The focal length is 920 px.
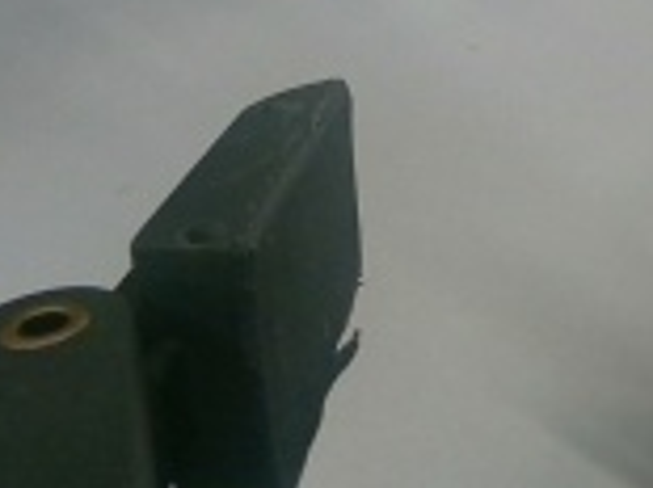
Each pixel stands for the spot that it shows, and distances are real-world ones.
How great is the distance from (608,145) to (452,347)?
0.08 metres

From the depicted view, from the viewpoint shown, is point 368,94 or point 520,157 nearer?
point 520,157

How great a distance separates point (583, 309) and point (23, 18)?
231mm

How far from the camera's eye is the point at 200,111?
29.6cm

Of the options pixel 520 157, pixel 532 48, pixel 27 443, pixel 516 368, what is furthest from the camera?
pixel 532 48

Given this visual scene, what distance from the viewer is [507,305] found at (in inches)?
8.87

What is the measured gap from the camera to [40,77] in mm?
323

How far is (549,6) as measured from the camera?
0.979 feet

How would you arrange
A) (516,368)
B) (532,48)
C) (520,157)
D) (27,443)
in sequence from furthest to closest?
(532,48) → (520,157) → (516,368) → (27,443)

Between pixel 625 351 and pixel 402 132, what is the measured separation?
99 mm

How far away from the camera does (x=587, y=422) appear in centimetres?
20.0

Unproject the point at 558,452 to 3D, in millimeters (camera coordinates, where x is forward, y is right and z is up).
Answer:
(198, 50, -46)

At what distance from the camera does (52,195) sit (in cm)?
28.4

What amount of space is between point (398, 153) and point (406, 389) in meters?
0.08

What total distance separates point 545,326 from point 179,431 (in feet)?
0.50

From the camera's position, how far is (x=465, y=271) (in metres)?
0.23

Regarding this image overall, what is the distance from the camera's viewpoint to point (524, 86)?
0.28 metres

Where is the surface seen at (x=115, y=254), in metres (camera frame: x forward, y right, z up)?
(0.264, -0.053, -0.002)

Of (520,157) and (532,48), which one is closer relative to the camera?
(520,157)

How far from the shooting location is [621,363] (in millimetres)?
207

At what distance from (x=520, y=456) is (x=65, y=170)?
0.533ft

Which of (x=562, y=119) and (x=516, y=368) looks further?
(x=562, y=119)

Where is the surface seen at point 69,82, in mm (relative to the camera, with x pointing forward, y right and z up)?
(318, -80, 53)
